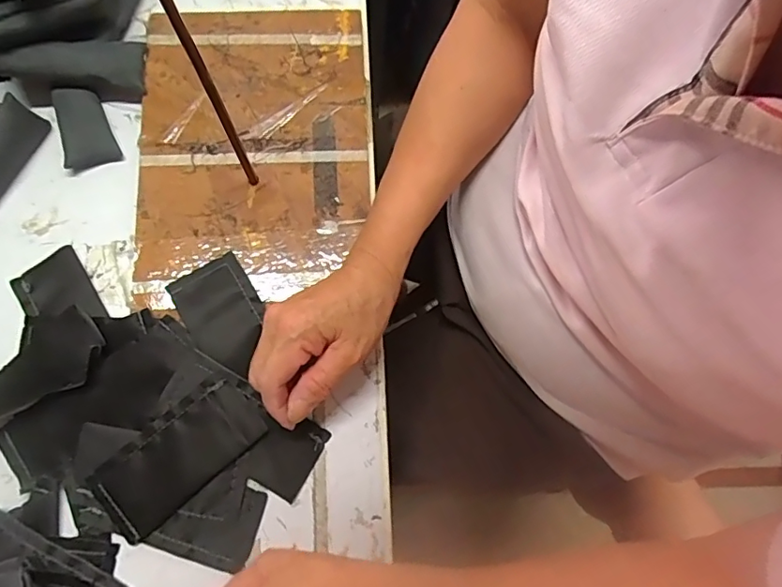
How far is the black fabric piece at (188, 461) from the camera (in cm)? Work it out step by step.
Endpoints: (110, 515), (254, 395)
Actual span ≈ 12.8 cm
Apparent span = √((254 − 110)² + (515 − 395)²) = 187 px
Focal length ≈ 530 px
Distance = focal length × actual span ÷ apparent span = 530 × 12.8 ÷ 187 = 36.3 cm
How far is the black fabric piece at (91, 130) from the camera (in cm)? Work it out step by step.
Endpoints: (71, 88), (87, 170)
Actual span ≈ 6.6 cm
Apparent span = √((87 − 71)² + (170 − 88)²) = 84 px
Distance = focal length × actual span ÷ apparent span = 530 × 6.6 ÷ 84 = 41.6 cm
